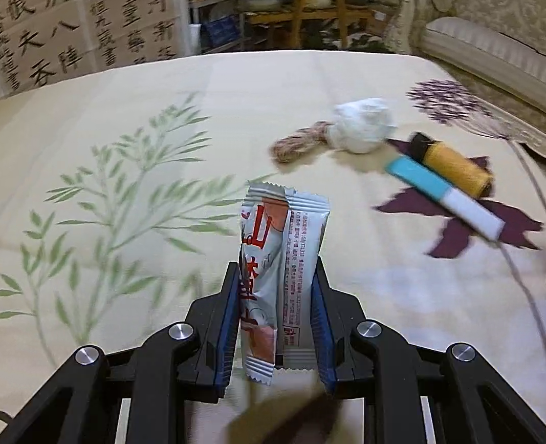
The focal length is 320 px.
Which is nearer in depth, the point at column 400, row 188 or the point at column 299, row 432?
the point at column 299, row 432
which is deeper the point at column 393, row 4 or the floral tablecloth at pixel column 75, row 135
the point at column 393, row 4
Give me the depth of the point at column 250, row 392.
4.9 inches
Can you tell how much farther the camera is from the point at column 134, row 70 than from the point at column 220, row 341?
10.5 inches
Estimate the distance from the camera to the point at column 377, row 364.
2.6 inches
